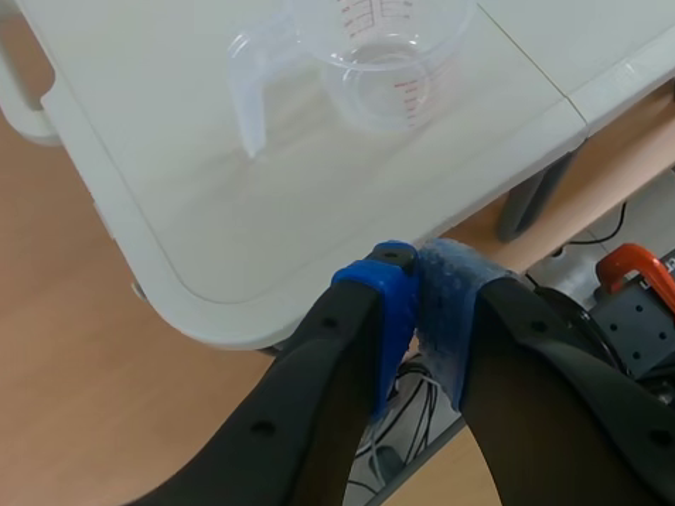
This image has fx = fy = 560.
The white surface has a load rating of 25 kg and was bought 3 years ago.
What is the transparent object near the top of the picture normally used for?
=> It is normally used for measuring and pouring liquids.
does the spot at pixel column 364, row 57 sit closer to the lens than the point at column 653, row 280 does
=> yes
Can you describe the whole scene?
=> A clear plastic jug with red markings stands on a white surface with rounded corners, seen from above. Two black gripper fingers with blue tips reach in from the bottom of the view. Below are a light brown wood-look surface, some dark cables and a red-orange handle-like part on the right.
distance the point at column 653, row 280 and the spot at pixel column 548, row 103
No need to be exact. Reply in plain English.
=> About 9 inches.
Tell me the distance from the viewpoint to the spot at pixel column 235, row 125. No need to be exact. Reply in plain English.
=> Close to 14 inches.
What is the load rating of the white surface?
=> The white surface has a load rating of 25 kg.
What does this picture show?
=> A gripper with blue-tipped black fingers is held near a white table with a clear measuring jug on it.
